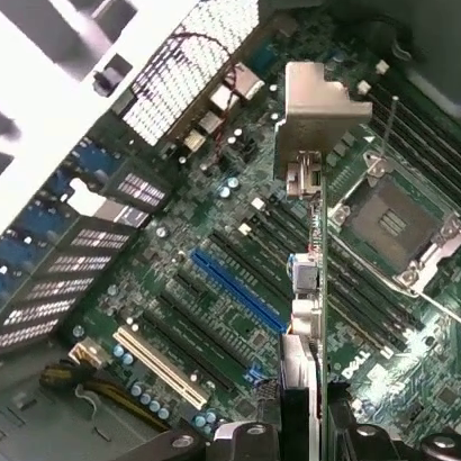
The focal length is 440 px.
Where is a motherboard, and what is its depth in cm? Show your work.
Location: (189, 312)
Edges: (153, 413), (434, 106)
Span in pixels = sqrt((434 - 153)^2 + (413 - 106)^2) = 416 px
Actual span ≈ 31.8 cm
Depth = focal length * actual span / span in pixels = 440 * 31.8 / 416 = 33.6 cm
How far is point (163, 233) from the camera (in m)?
0.338
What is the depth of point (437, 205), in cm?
33.9
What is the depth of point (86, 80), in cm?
19.0
